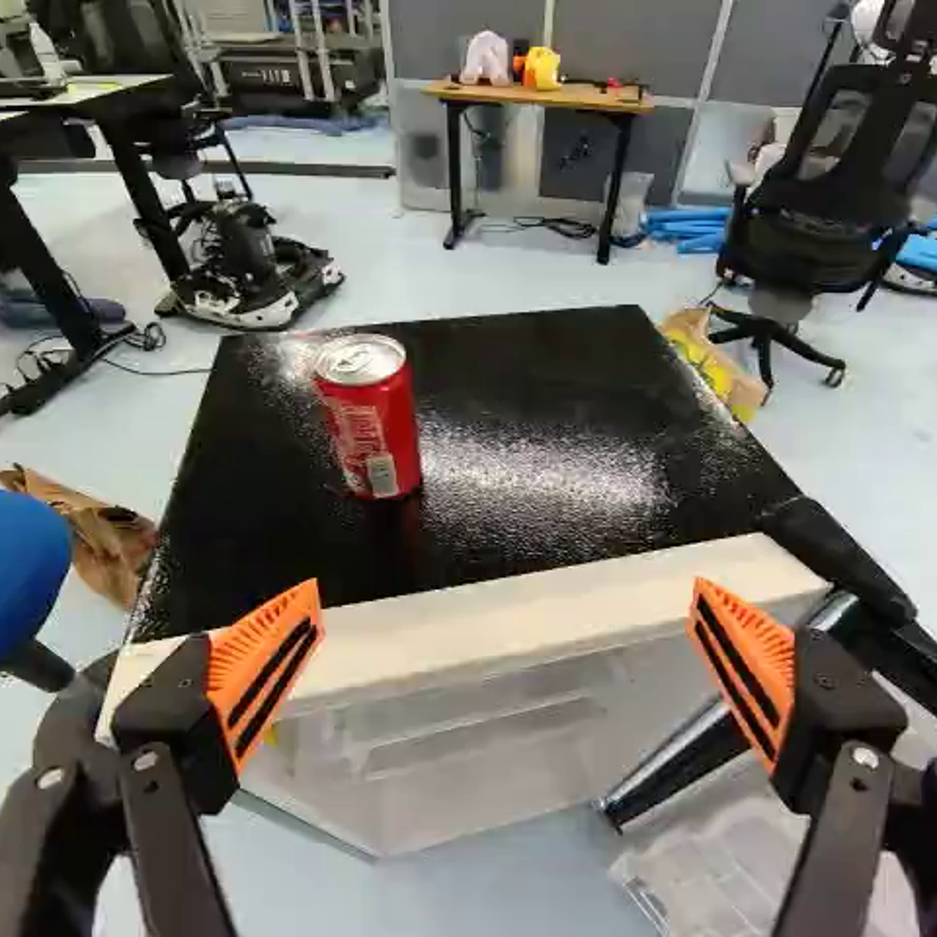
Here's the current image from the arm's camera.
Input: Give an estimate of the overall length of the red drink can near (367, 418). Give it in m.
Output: Around 0.112 m
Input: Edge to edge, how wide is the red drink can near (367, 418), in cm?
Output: Around 5.3 cm
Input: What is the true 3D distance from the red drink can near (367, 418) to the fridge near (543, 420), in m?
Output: Around 0.173 m
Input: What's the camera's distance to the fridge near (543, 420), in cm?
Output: Around 40.8 cm
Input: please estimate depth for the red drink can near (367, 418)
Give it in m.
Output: Around 0.283 m
